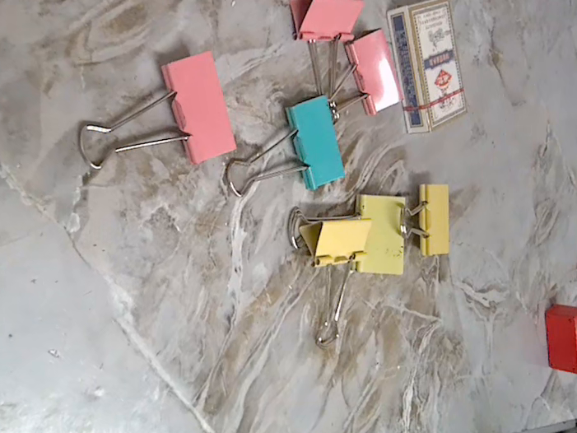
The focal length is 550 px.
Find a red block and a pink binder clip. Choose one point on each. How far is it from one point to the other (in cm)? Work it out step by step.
Red block: pixel (565, 318), depth ≈ 56.9 cm
Pink binder clip: pixel (202, 120), depth ≈ 28.5 cm
Gap across the image ≈ 40.3 cm
Depth gap = 56.9 - 28.5 = 28.4 cm
Total distance = √(gap across the image² + depth gap²) = √(40.3² + 28.4²) = 49.3 cm
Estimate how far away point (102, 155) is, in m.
0.266
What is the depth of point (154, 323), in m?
0.284
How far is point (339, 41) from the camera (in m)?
0.375
